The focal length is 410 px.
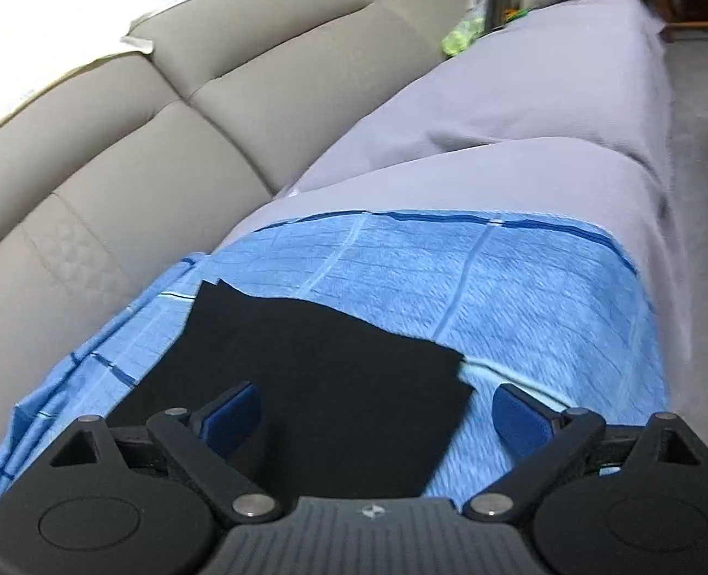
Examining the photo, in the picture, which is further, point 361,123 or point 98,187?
point 361,123

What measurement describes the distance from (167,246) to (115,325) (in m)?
0.132

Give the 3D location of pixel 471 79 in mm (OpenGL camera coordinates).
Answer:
(186, 339, -579)

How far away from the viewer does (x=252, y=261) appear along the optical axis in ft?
1.151

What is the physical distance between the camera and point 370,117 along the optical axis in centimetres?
68.7

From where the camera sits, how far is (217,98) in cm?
61.0

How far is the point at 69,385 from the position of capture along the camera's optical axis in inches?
15.71

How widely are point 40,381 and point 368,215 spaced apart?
470 mm

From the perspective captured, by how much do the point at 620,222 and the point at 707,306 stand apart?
25.38 inches

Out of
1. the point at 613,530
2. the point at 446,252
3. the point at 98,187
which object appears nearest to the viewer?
the point at 613,530

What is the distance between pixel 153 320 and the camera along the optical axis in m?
0.380

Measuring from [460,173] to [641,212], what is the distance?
0.155 meters

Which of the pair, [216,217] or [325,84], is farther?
[325,84]

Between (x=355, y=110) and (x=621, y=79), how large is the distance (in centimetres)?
51.0

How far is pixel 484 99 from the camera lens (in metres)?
0.491

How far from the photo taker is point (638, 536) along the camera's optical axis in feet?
0.131

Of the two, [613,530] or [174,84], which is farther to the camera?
[174,84]

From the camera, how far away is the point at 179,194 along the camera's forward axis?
543mm

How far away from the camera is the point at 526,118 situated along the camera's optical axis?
40.1cm

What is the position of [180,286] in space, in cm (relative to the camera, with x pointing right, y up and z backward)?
(-19.1, 0.2, -41.9)

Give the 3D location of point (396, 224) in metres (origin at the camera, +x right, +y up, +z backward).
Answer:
(0.030, 0.045, -0.290)

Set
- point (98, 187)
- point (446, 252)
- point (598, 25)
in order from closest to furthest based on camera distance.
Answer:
point (446, 252), point (98, 187), point (598, 25)

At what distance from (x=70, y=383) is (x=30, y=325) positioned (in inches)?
4.25
